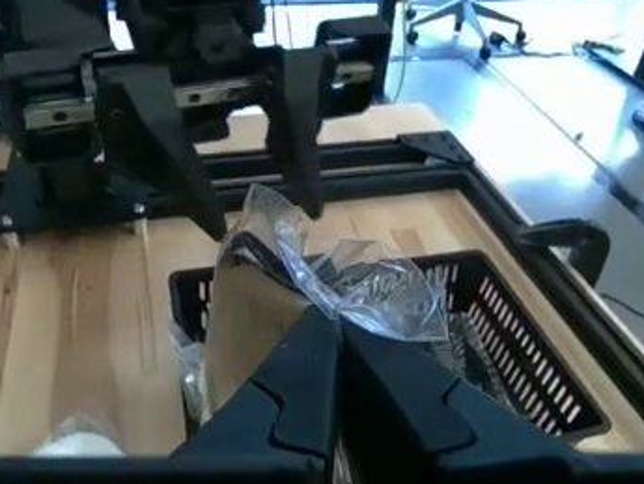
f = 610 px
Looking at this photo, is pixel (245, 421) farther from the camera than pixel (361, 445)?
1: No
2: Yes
1
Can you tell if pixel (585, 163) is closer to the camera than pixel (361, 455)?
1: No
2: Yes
1
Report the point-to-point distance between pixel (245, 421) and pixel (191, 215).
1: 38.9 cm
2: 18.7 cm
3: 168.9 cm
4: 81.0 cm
2
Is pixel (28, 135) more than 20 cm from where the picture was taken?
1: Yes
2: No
1
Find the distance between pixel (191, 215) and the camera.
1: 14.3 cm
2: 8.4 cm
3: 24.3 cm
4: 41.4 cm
3
